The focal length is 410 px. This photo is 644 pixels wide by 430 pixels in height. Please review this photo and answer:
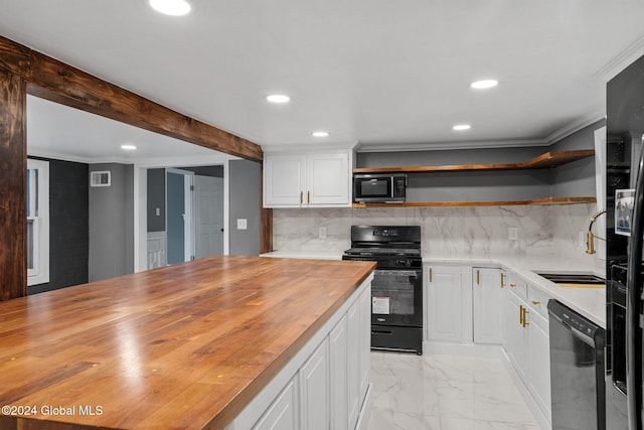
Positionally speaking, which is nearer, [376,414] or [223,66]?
[223,66]

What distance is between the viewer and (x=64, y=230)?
5.60m

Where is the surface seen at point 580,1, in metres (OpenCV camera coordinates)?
(0.96, -0.79, 1.51)

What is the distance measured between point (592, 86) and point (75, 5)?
8.94ft

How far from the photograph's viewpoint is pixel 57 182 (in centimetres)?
550

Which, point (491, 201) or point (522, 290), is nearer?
point (522, 290)

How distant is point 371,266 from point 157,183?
17.1ft

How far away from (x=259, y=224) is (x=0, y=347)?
13.2 feet

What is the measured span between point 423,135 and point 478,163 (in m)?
0.86

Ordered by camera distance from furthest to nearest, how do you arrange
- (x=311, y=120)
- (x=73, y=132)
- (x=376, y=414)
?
(x=73, y=132) > (x=311, y=120) > (x=376, y=414)

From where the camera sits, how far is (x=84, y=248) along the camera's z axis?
5859 mm

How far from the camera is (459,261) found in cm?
395

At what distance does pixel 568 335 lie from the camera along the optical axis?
199cm

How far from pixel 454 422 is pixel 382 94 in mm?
2210

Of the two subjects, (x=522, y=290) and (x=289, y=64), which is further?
(x=522, y=290)

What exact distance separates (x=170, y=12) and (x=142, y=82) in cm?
95

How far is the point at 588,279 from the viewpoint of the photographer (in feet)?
9.34

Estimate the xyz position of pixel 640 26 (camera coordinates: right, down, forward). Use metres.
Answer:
(1.33, -0.79, 1.71)

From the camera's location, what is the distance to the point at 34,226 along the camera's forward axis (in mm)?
5254

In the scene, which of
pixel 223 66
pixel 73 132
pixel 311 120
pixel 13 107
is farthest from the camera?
pixel 73 132

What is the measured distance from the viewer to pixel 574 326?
1898mm

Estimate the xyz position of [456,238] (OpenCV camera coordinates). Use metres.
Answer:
(1.49, 0.26, 4.52)

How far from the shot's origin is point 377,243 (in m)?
4.64
